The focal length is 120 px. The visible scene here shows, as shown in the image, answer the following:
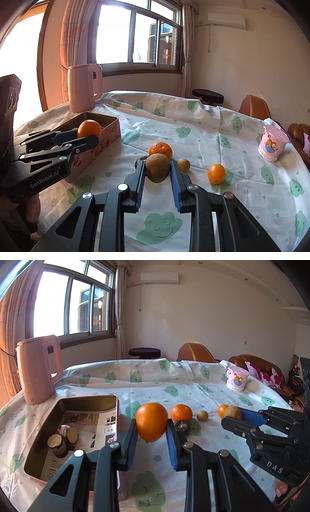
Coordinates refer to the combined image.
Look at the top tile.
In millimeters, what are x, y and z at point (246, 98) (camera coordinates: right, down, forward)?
(1195, -464, 1179)

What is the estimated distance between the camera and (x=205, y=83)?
7.180 ft

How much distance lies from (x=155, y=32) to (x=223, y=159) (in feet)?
6.806

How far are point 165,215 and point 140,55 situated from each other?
1.855 meters

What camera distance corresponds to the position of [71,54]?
0.670 metres

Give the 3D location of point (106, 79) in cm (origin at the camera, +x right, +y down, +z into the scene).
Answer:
(-56.4, -61.2, 117.7)

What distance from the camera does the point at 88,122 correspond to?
5.77 inches

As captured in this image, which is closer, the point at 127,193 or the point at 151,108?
the point at 127,193

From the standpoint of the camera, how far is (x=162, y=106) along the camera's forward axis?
44.0cm

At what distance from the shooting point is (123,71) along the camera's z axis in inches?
50.60

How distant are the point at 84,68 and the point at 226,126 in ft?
1.947

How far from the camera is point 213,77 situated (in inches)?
79.58

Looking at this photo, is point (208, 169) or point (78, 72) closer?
point (208, 169)

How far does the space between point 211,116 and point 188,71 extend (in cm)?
212.7

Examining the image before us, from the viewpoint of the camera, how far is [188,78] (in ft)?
7.035

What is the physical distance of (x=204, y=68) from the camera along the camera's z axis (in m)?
2.082

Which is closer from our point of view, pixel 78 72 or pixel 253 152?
pixel 253 152
